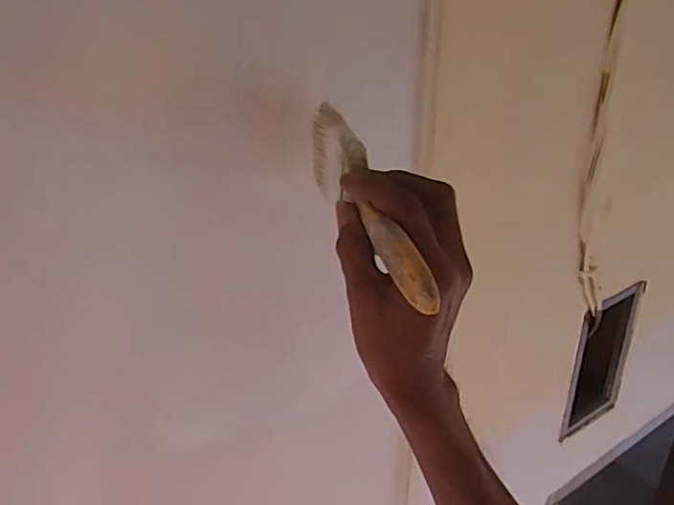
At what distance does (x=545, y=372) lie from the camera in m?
0.834

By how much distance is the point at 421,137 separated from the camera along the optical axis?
0.518 m

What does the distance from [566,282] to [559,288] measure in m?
0.012

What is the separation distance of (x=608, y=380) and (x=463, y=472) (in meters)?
0.771

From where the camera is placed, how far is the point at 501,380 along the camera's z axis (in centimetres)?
79.6

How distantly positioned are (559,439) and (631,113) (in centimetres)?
56.3

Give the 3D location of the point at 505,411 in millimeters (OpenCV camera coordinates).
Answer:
(243, 229, 825)

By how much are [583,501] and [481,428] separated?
1.334 m

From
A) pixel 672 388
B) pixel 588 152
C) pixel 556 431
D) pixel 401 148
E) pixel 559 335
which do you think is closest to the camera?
pixel 401 148

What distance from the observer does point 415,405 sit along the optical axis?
0.346 metres

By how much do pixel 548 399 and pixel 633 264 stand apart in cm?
32.5

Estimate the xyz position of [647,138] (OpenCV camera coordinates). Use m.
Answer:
(0.529, -0.195, 0.979)

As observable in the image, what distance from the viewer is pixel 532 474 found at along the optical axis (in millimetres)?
912

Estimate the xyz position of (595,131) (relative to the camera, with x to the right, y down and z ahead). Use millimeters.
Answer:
(301, -141, 668)

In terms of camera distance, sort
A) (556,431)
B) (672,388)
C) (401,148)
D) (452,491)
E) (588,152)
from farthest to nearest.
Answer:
(672,388) > (556,431) > (588,152) > (401,148) > (452,491)

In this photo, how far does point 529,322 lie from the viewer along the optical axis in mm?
777

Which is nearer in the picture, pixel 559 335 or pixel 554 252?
pixel 554 252

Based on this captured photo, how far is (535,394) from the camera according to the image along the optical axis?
84.2 cm

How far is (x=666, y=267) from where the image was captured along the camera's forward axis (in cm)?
101.6

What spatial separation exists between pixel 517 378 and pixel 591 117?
1.206 feet

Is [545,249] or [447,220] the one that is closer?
[447,220]

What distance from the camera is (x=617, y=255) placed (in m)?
1.027

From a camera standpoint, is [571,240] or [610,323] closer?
[571,240]
